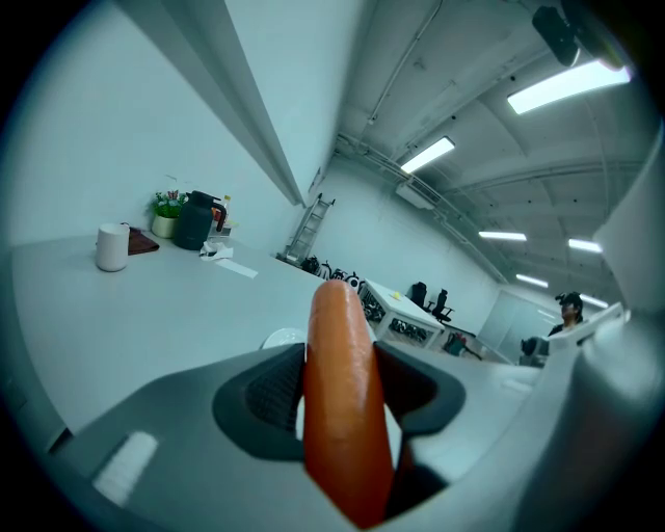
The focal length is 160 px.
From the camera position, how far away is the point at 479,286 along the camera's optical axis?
4.413 meters

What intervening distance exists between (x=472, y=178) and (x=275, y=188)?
137.36 inches

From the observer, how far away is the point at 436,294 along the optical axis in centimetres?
417.1

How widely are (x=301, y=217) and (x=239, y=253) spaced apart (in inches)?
112.49

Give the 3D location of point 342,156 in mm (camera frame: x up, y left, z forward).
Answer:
(2636, -159, 3296)

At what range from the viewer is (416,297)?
3.949 metres

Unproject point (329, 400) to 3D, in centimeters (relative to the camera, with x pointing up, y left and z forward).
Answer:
(-6.6, 0.3, 6.3)

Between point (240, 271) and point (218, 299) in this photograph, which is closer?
point (218, 299)

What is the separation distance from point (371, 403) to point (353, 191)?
388.1 centimetres

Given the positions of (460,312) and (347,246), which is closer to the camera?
(347,246)

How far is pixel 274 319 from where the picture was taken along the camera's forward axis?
38.5 centimetres

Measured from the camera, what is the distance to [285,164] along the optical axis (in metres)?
1.249

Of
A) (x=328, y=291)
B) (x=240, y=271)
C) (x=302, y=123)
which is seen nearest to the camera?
(x=328, y=291)

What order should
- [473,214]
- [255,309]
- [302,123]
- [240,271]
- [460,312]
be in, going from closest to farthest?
1. [255,309]
2. [240,271]
3. [302,123]
4. [473,214]
5. [460,312]

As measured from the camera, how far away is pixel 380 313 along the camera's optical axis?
9.042 ft

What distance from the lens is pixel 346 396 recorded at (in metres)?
0.063

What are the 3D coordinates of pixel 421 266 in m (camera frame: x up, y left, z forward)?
(-0.002, -2.336, 3.970)

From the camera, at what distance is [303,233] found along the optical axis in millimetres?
3423

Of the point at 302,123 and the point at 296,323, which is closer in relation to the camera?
the point at 296,323

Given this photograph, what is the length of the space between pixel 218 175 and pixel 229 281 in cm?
68.8

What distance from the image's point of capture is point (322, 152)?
219.0cm

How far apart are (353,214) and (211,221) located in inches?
130.71

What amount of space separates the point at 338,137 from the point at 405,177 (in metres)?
1.676
